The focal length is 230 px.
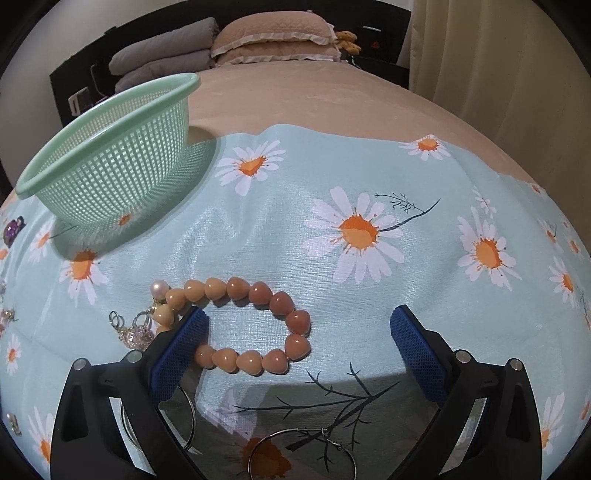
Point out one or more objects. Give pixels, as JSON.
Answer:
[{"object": "orange bracelet", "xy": [255, 329]}]

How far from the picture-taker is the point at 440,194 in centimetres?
14.7

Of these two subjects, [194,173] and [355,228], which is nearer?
[355,228]

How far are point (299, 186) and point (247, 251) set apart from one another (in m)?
0.06

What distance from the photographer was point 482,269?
110 mm

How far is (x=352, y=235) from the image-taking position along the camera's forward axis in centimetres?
12.7

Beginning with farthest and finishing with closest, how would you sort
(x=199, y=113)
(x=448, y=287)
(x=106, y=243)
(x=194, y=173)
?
(x=199, y=113) > (x=194, y=173) > (x=106, y=243) > (x=448, y=287)

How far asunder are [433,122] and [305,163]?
12.11 inches

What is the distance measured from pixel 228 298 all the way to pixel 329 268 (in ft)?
0.17

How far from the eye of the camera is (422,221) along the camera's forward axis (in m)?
0.13

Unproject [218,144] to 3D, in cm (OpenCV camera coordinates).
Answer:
(-7.2, -9.6, 19.2)

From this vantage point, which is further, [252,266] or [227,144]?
[227,144]

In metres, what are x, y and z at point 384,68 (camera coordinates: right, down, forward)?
(0.590, -1.160, 1.063)

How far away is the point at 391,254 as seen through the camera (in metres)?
0.12

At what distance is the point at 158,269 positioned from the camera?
117mm

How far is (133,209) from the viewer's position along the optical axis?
0.15 metres

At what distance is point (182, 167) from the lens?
0.18 metres

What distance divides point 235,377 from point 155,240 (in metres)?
0.10
